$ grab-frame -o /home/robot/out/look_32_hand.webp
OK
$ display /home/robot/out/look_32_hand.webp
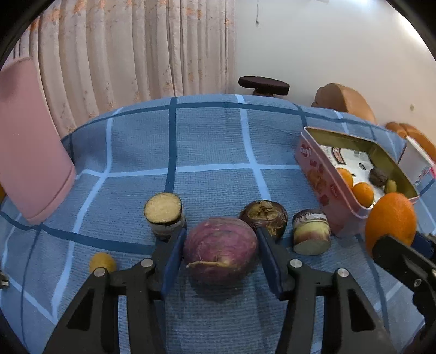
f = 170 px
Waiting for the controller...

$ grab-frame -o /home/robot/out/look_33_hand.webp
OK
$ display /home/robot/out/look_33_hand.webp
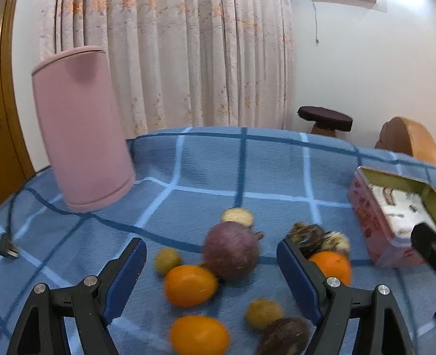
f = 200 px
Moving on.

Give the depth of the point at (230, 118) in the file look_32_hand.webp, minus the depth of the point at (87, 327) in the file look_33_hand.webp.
190 millimetres
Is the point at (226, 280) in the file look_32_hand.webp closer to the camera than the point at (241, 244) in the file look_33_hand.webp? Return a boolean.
true
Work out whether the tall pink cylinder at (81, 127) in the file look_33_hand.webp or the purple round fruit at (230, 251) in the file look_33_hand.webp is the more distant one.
the tall pink cylinder
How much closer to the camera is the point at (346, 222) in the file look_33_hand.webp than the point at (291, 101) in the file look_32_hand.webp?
1858 millimetres
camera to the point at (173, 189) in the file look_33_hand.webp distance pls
290 millimetres
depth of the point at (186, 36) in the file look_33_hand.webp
964 millimetres
